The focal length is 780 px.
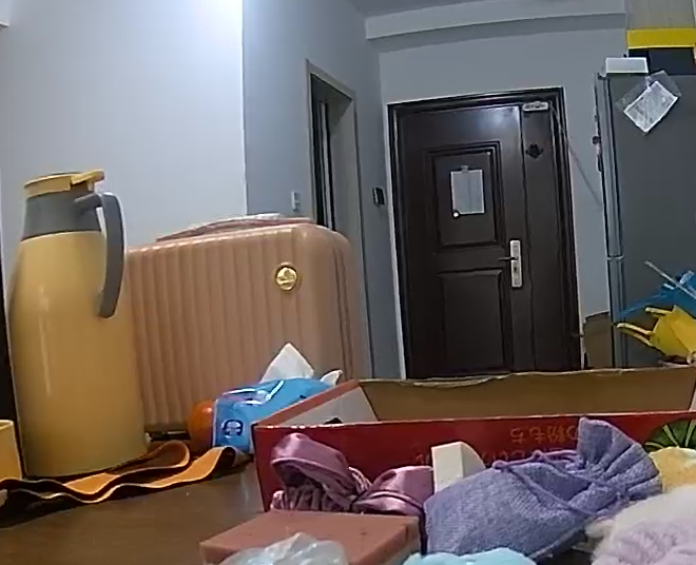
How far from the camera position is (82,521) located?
0.587 metres

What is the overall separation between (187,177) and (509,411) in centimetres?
279.2

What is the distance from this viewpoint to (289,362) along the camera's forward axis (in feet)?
2.628

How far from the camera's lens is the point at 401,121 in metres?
5.327

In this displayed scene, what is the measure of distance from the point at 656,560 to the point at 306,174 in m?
3.741

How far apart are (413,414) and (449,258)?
14.886 feet

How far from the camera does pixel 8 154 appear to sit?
3.601 m

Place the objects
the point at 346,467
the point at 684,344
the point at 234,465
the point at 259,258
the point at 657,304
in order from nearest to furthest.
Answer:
the point at 346,467 → the point at 234,465 → the point at 259,258 → the point at 684,344 → the point at 657,304

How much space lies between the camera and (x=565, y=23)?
15.960ft

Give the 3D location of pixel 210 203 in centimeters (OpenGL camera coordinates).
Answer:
(-58.1, 33.7, -326.2)

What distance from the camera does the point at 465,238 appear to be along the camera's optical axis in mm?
5183

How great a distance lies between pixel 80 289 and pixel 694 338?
245.0 cm

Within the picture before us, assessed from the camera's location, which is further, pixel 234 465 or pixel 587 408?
pixel 234 465

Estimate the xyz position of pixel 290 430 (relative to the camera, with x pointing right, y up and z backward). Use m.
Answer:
(-0.040, -0.100, -0.529)

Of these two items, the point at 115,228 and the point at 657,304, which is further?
the point at 657,304

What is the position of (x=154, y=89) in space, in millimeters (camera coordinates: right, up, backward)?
(-873, 870, -3352)

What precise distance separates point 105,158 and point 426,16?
2.505 metres

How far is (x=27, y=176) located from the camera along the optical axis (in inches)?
139.99

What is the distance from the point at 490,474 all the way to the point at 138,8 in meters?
3.479

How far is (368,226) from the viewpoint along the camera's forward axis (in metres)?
4.944

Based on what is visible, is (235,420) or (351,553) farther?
(235,420)

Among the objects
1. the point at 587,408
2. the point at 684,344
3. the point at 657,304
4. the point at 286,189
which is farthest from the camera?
the point at 286,189

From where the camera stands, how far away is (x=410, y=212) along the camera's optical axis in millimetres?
5294
